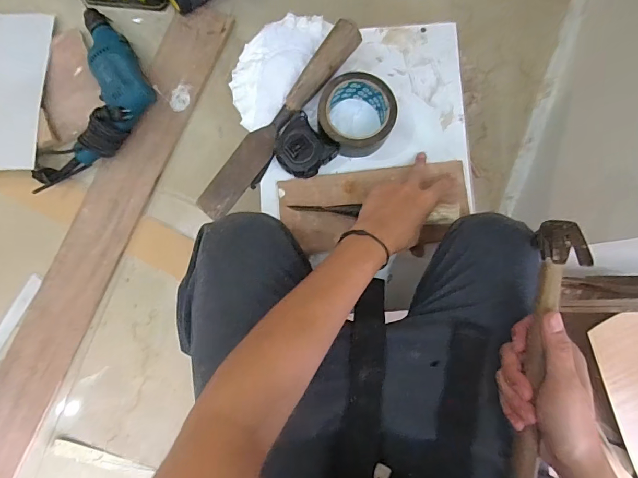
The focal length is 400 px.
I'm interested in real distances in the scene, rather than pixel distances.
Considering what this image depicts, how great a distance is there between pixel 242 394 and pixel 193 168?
0.562m

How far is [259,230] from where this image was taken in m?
0.397

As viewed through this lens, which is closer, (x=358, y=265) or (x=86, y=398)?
(x=358, y=265)

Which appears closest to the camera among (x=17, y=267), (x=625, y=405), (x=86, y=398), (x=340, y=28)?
(x=340, y=28)

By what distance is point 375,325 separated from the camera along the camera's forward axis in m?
0.387

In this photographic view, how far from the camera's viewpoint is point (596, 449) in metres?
0.301

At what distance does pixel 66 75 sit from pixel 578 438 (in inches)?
36.57

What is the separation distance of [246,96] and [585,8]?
2.229ft

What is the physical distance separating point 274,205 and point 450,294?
0.875 feet

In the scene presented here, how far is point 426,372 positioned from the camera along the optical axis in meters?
0.377

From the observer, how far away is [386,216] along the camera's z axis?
423 mm

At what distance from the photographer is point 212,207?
0.558m

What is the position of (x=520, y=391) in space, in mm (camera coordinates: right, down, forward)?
(170, 129, 334)

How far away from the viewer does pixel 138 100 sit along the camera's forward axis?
27.17 inches

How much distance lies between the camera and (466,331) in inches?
14.84

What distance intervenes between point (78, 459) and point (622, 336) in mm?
904

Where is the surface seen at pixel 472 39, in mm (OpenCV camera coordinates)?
(300, -390, 773)

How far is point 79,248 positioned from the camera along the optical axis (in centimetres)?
72.7

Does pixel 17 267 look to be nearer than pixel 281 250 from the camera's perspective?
No

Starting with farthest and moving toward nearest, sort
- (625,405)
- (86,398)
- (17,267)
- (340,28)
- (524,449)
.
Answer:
(17,267)
(86,398)
(625,405)
(340,28)
(524,449)

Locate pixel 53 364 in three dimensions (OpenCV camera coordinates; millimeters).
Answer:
(-482, 228, 718)

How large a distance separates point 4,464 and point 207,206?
61.6cm

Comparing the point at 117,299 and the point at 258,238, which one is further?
the point at 117,299
